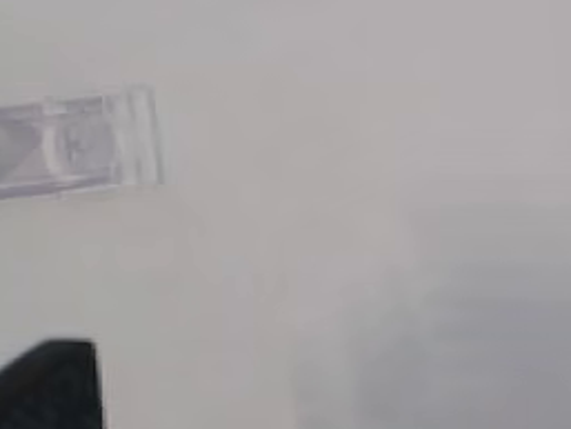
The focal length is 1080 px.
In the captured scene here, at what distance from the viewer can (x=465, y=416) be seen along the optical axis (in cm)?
40.3

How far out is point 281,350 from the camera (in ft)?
1.329

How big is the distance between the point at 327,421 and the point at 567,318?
100 mm

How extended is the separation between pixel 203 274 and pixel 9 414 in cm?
30.6

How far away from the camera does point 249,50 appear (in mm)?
426

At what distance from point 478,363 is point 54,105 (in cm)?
18.5

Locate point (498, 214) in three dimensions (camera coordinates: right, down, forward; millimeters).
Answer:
(83, 0, 417)

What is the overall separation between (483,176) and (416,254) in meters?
0.041

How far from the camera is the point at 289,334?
1.333 ft

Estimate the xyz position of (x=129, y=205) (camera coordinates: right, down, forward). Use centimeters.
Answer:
(-5.6, -0.3, 41.3)

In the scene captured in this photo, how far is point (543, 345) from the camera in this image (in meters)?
0.408

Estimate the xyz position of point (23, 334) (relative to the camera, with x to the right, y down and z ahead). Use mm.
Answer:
(-91, 42, 404)

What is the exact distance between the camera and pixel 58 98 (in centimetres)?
42.0

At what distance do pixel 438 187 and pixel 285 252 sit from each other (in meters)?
0.064

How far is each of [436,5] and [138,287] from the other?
0.160 metres

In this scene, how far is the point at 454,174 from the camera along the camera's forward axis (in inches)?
16.52

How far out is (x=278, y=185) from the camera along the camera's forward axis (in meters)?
0.416

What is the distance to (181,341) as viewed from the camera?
15.93 inches
